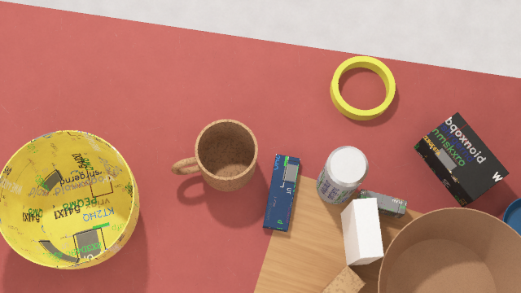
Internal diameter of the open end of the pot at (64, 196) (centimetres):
16.8cm
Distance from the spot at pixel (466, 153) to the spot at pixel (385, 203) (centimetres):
13.2cm
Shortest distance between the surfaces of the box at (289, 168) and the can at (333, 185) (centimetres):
2.9cm
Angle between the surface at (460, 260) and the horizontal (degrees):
0°
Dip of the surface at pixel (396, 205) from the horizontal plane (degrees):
0°
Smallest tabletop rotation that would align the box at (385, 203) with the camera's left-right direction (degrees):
15°
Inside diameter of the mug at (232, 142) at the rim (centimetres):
7.6cm
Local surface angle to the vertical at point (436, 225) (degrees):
17°
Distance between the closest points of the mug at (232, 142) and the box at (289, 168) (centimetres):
2.6cm
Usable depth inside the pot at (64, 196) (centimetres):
12.8cm
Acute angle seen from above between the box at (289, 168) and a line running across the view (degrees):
80°
